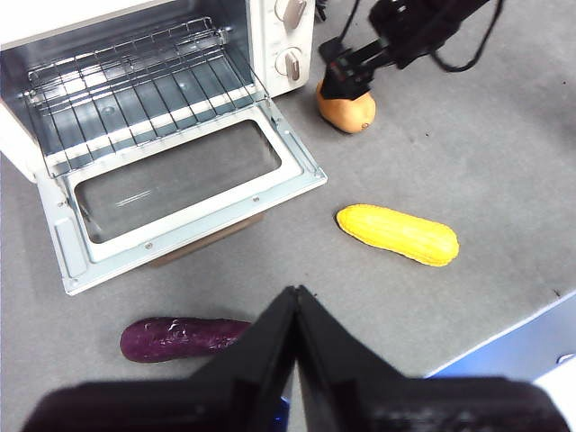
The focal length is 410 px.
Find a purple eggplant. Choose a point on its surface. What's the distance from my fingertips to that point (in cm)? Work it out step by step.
Where the fingertips would meet: pixel (298, 314), depth ≈ 12.3 cm
Purple eggplant: pixel (165, 337), depth ≈ 38.5 cm
Ahead = object depth − fingertip depth = 38.5 − 12.3 = 26.2 cm
Right of the fingertips ≈ -12.3 cm
Down from the fingertips ≈ 8.5 cm
Straight-line distance = √(ahead² + right² + down²) = √(26.2² + (-12.3)² + 8.5²) = 30.2 cm
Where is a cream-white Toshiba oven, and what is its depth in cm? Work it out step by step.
Pixel: (153, 139)
Edges: (22, 172), (290, 90)
Size in pixels = √((290 − 22)² + (172 − 90)²) = 280 px
Physical size ≈ 33.7 cm
Depth = focal length × physical size / size in pixels = 410 × 33.7 / 280 = 49.3 cm
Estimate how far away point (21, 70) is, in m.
0.505
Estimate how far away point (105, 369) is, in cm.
41.4
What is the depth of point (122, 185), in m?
0.515
